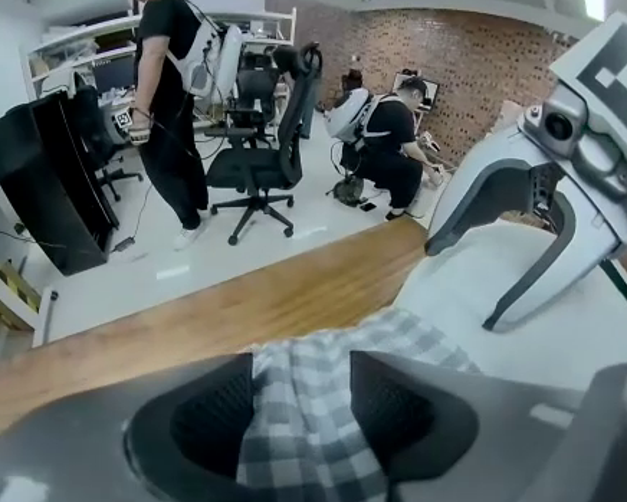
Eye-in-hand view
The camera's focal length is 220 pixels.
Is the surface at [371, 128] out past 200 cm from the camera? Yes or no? no
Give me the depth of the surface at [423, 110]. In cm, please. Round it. Roughly 268 cm.
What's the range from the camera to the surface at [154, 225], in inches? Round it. The camera is 51 in from the surface at [154, 225].
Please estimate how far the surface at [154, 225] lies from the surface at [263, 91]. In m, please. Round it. Around 1.74 m, point to point.
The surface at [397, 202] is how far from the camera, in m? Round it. It's about 1.52 m away.
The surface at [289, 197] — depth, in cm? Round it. 157 cm or so.
